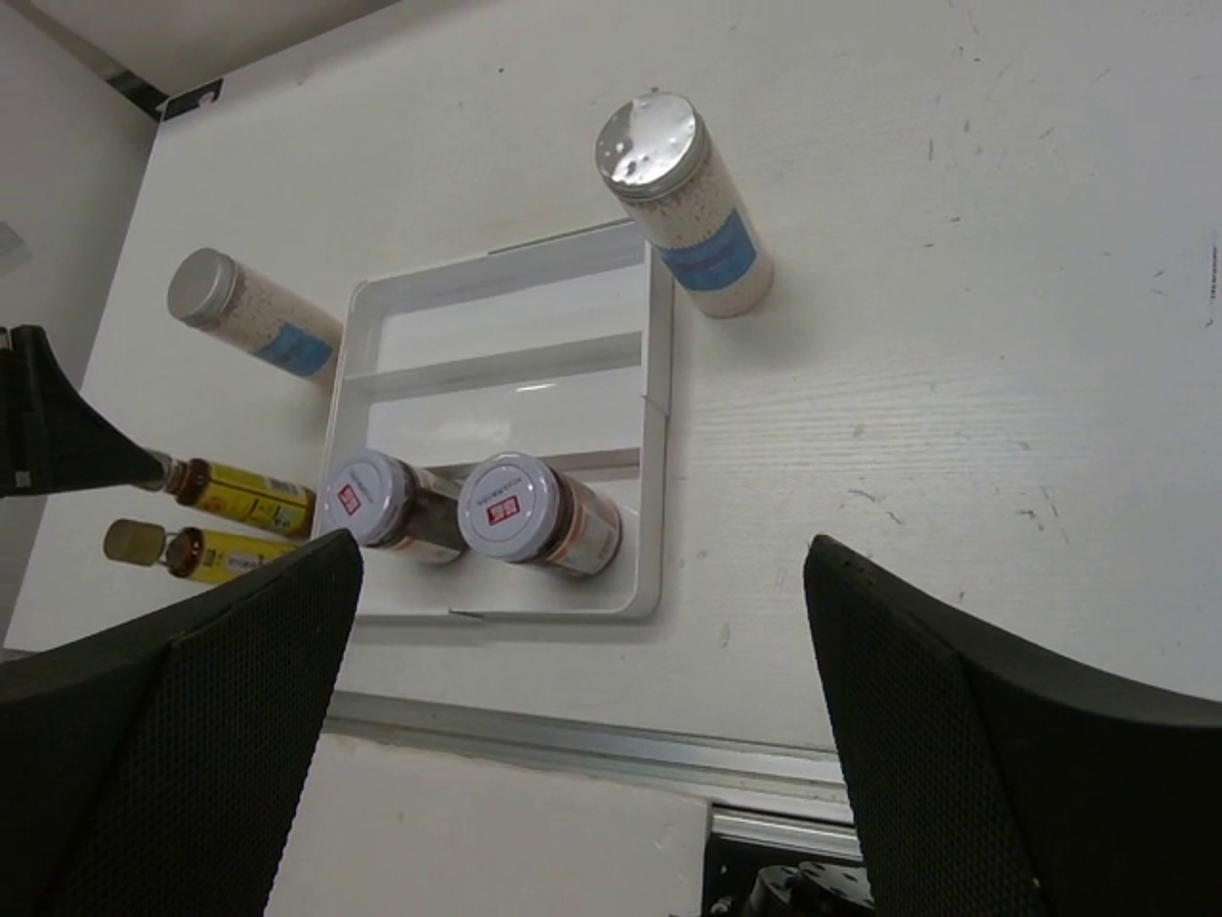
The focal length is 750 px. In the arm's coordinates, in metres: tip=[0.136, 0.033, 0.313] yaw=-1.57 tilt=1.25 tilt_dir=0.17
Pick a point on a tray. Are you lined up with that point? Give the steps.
Tray: at (531, 348)
Where the gripper would land if lowered vertically: (848, 660)
Gap right in the image ≈ -0.194 m
Gap up in the image ≈ 0.216 m
Image right, in the arm's axes = (cos(yaw), sin(yaw)) = (cos(-1.57), sin(-1.57)) = (0.001, -1.000)
Image up, in the arm's axes = (-sin(yaw), cos(yaw)) = (1.000, 0.001)
Move = gap right * image right + gap up * image up = -0.194 * (0.001, -1.000) + 0.216 * (1.000, 0.001) = (0.216, 0.194) m
Goal = tip + move = (0.136, 0.033) + (0.216, 0.194) = (0.352, 0.227) m
Distance to move = sqrt(0.216^2 + 0.194^2) = 0.290 m
Lined up (within 0.02 m)? 0.290 >= 0.02, so no
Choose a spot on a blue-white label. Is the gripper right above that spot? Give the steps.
Blue-white label: at (711, 266)
Where the gripper would land if lowered vertically: (848, 660)
Gap right in the image ≈ -0.050 m
Gap up in the image ≈ 0.224 m
Image right, in the arm's axes = (cos(yaw), sin(yaw)) = (cos(-1.57), sin(-1.57)) = (0.001, -1.000)
Image up, in the arm's axes = (-sin(yaw), cos(yaw)) = (1.000, 0.001)
Move = gap right * image right + gap up * image up = -0.050 * (0.001, -1.000) + 0.224 * (1.000, 0.001) = (0.224, 0.050) m
Goal = tip + move = (0.136, 0.033) + (0.224, 0.050) = (0.360, 0.083) m
Distance to move = sqrt(0.224^2 + 0.050^2) = 0.230 m
Lined up (within 0.02 m)? 0.230 >= 0.02, so no
